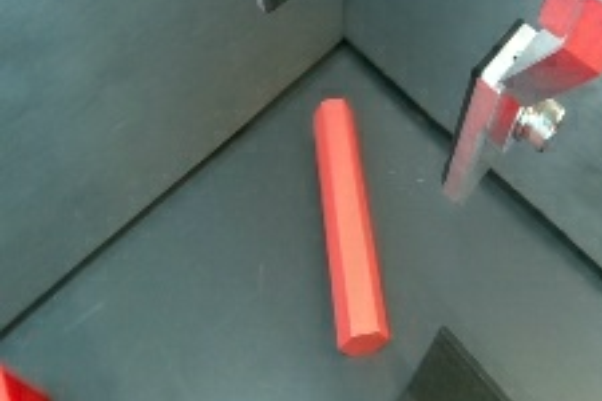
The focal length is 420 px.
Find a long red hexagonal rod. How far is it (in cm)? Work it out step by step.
Pixel: (354, 260)
Edge pixels: (326, 229), (371, 224)
Size in the image = √((371 - 326)² + (229 - 224)²) = 45 px
True size ≈ 3.2 cm
Distance from the camera = focal length · true size / size in the image = 420 · 3.2 / 45 = 29.9 cm
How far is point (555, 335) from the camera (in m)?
0.287
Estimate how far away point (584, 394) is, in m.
0.269
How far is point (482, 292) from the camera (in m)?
0.301
